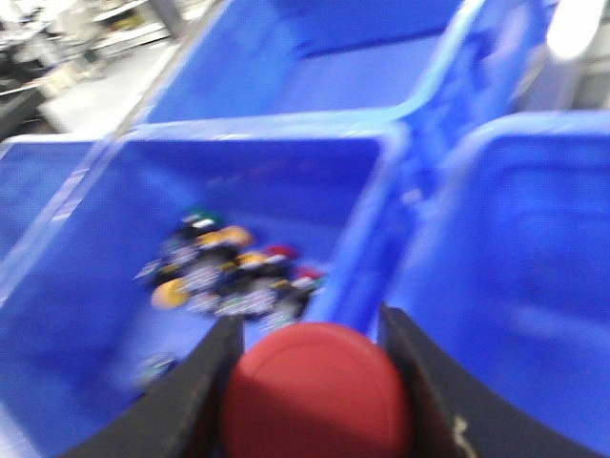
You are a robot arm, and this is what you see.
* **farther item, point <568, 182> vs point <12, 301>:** point <12, 301>
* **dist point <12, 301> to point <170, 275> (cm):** 16.9
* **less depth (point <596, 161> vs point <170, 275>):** point <596, 161>
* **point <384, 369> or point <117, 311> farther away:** point <117, 311>
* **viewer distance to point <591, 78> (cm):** 45.4
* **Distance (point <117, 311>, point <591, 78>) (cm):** 60.3
